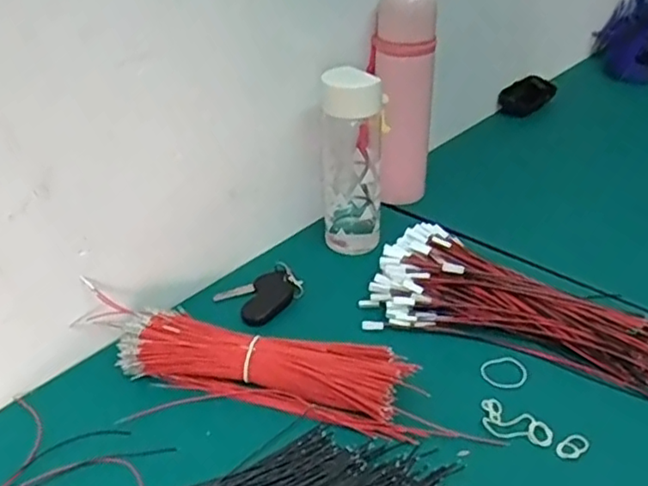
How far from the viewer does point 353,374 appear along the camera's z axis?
0.496 metres

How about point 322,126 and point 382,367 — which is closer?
point 382,367

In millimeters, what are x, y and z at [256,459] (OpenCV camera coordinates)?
(-49, 157, 460)

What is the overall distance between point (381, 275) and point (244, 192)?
0.159 metres

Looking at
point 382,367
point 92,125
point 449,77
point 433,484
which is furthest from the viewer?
point 449,77

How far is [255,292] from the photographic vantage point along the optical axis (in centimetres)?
62.7

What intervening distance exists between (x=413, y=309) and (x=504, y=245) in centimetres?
49.7

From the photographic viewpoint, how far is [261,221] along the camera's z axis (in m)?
0.638

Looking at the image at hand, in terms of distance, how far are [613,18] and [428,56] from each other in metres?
0.723

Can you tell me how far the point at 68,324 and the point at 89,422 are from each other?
0.309ft

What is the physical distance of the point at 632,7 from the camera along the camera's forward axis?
3.925 ft

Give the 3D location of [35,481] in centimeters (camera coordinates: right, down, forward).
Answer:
(-20.4, 16.9, 44.8)

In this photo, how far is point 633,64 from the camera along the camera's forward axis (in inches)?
44.40

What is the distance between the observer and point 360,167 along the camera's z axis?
2.288 ft

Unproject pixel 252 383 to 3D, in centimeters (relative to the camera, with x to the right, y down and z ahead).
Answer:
(-5.8, 11.4, 51.2)

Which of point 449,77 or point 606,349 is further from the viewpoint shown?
point 449,77

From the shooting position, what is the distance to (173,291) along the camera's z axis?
0.617 metres

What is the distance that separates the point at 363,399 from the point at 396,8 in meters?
0.396

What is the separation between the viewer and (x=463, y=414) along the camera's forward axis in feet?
1.608

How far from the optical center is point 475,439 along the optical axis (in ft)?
1.552

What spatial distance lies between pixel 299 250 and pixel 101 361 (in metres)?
0.218

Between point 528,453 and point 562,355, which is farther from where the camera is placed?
point 562,355

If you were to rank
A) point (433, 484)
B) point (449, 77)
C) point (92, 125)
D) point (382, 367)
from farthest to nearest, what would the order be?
point (449, 77) > point (92, 125) > point (382, 367) > point (433, 484)
